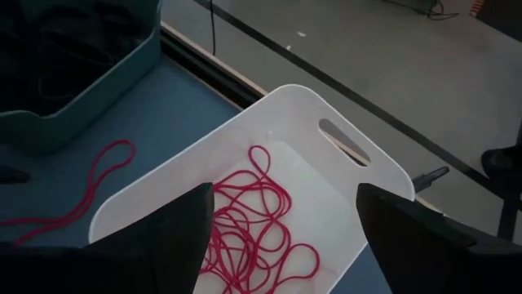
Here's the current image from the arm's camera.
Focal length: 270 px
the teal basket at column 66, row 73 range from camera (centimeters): 23.0
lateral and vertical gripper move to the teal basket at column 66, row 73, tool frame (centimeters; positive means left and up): [+18.4, +3.6]
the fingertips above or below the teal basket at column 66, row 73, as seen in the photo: below
